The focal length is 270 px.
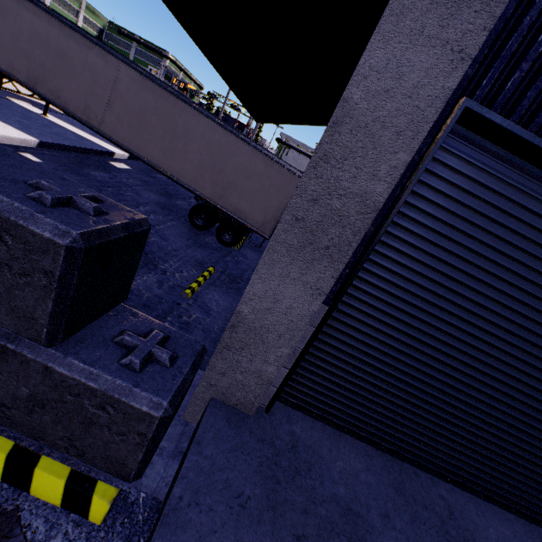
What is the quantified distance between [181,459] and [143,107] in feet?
37.0

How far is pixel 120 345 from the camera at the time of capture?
8.02ft

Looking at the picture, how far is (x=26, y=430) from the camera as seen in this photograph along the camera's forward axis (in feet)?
7.65

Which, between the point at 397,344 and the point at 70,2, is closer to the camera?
the point at 397,344

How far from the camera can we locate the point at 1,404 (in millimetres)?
2266

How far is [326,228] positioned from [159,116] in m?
10.3

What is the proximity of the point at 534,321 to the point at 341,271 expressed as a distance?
6.99 ft

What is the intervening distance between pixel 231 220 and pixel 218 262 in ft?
7.40

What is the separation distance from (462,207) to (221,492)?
10.6 feet

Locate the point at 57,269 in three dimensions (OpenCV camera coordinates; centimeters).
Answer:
(-141, -1, 182)

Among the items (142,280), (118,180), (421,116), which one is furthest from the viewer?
(118,180)

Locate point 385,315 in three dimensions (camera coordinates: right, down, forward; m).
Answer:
(1.22, 0.47, 2.93)

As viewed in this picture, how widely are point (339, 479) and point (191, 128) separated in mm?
10865

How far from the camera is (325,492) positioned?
8.76 ft

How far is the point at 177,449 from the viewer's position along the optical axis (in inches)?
113

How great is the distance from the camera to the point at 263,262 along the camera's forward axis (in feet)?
8.19

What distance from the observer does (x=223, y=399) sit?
303 centimetres

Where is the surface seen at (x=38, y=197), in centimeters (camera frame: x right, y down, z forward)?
(-164, -51, 193)

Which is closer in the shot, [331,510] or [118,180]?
[331,510]

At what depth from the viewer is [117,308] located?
283 cm

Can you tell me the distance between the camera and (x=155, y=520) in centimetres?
223

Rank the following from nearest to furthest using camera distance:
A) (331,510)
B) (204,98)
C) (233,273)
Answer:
(331,510) → (233,273) → (204,98)

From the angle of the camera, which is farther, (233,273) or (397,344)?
(233,273)
